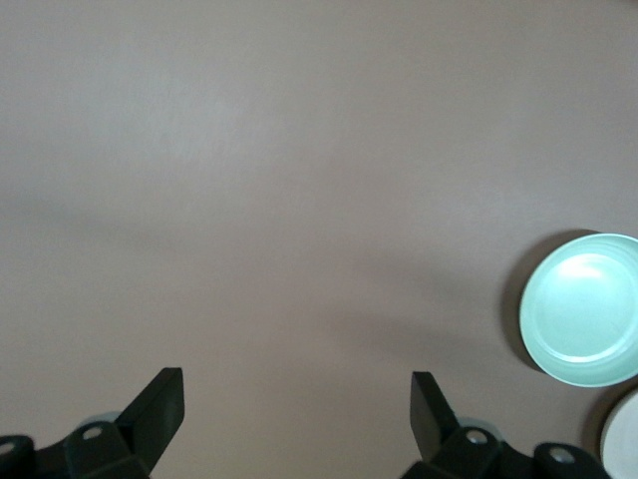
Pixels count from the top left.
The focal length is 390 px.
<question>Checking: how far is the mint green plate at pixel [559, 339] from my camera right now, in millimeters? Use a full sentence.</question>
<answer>The estimated depth of the mint green plate at pixel [559, 339] from the camera is 501 millimeters.</answer>
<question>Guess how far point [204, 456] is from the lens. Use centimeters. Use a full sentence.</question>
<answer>Point [204, 456] sits 51.6 centimeters from the camera.</answer>
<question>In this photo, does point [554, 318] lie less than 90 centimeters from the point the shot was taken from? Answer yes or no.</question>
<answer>Yes.</answer>
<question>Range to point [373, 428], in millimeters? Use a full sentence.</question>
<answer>Point [373, 428] appears at a camera distance of 518 millimeters.</answer>
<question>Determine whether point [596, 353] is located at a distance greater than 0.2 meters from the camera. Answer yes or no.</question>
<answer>Yes.</answer>
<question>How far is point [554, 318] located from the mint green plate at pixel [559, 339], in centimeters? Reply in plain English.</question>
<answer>Straight-line distance, point [554, 318] to the mint green plate at pixel [559, 339]: 3.0 centimeters.</answer>
